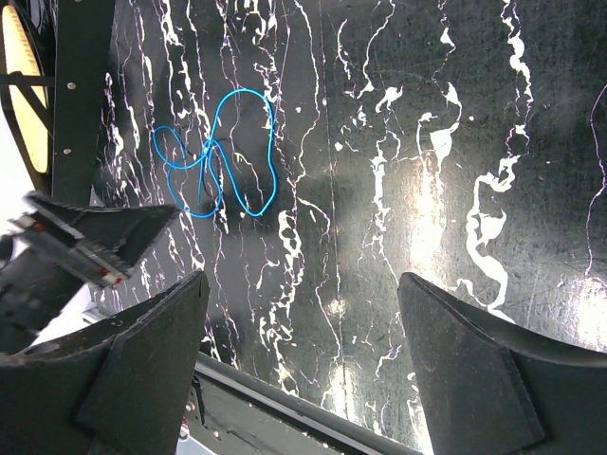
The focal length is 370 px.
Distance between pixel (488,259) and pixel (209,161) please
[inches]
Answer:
11.2 in.
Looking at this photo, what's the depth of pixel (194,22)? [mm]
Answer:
356 mm.
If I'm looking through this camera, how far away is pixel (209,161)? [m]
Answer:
0.391 m.
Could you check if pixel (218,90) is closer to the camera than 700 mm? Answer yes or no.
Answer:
Yes.
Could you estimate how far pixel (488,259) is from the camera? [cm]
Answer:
23.8 cm.
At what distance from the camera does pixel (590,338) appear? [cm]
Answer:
21.3 cm.
